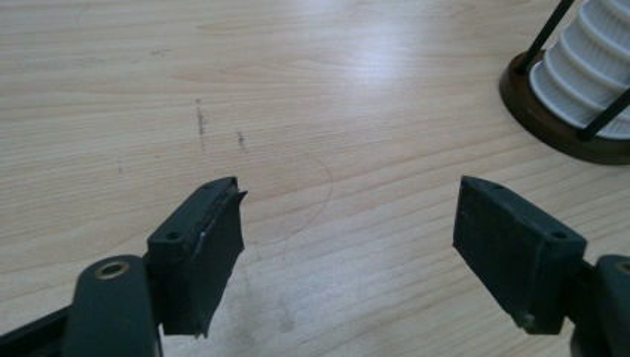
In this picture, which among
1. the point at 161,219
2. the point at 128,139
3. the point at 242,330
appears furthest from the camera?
the point at 128,139

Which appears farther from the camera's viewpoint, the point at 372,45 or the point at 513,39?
the point at 513,39

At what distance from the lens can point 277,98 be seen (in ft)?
0.680

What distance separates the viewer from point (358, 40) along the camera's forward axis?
10.03 inches

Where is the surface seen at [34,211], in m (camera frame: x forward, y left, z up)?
(0.149, 0.131, -0.015)

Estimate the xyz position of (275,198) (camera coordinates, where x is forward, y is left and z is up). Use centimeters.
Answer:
(16.5, 2.0, -1.0)

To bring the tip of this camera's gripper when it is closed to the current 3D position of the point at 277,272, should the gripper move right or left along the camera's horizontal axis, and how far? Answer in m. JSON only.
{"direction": "left", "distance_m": 0.027}

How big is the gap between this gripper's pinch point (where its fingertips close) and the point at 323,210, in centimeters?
5.2

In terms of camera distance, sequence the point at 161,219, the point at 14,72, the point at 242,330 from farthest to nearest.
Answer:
the point at 14,72, the point at 161,219, the point at 242,330

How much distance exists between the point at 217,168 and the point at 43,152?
0.091m

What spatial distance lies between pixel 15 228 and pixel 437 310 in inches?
7.54

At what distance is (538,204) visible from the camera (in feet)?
0.591

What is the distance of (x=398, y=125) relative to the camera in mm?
204

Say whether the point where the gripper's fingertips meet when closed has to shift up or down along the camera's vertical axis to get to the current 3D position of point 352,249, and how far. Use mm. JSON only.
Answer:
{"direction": "down", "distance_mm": 26}

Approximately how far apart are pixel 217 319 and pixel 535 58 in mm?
269

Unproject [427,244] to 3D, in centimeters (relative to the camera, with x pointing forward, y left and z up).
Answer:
(15.9, -5.5, -3.3)

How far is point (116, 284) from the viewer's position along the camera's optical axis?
5.8 cm

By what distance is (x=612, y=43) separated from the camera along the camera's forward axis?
0.561 feet

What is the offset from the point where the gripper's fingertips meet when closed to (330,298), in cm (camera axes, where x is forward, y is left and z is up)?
(2.6, 0.3, -4.4)

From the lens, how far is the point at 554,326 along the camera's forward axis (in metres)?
0.071

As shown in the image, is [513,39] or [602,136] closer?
[602,136]

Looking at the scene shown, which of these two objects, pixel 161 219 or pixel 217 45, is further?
pixel 217 45

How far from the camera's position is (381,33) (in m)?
0.265

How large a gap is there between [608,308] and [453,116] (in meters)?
0.177

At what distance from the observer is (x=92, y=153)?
0.170m

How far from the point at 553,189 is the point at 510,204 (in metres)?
0.141

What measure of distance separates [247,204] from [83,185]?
0.082 m
